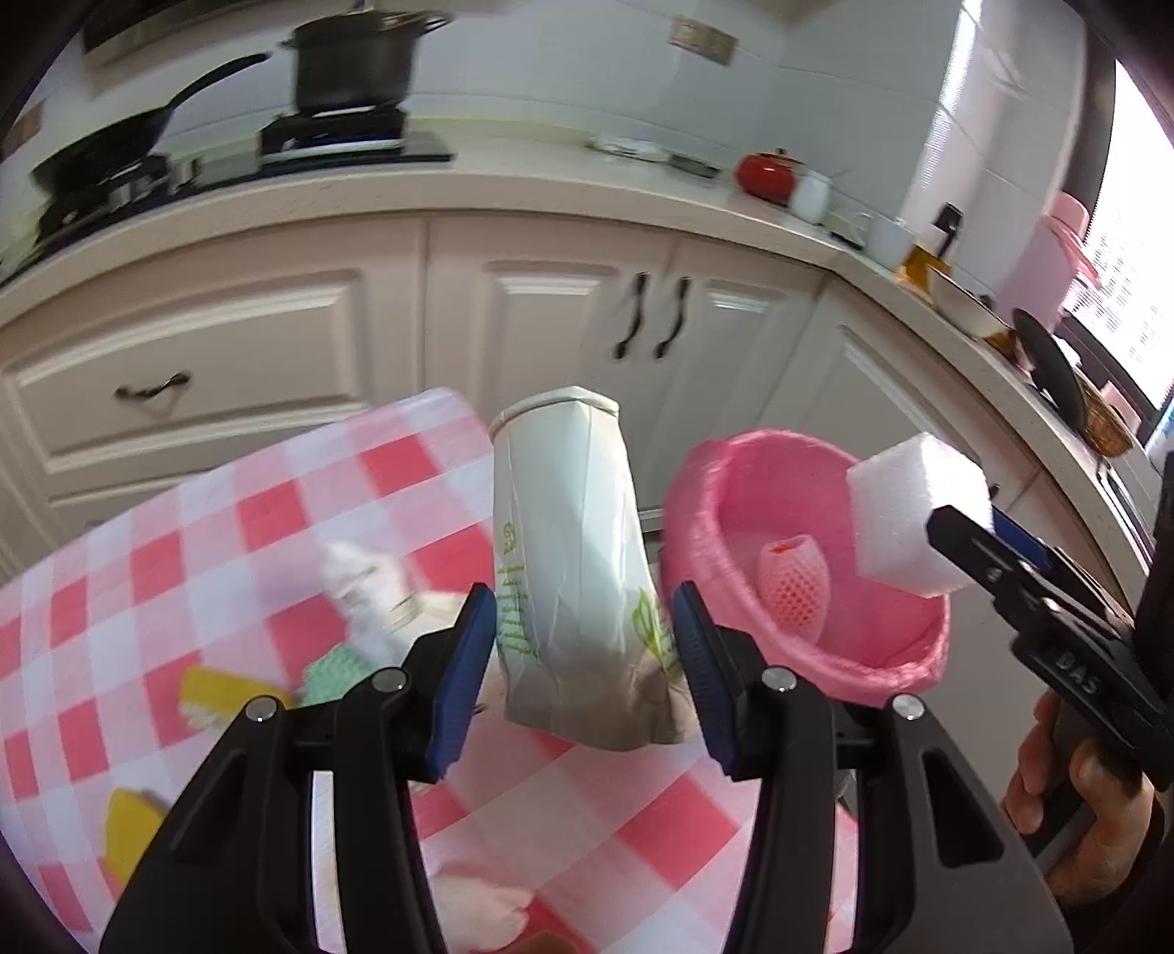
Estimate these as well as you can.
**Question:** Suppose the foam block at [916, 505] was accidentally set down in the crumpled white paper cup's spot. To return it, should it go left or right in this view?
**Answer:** right

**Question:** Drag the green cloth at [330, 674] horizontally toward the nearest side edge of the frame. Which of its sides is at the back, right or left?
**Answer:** right

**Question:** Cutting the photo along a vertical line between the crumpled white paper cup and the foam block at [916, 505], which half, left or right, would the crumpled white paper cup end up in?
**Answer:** left

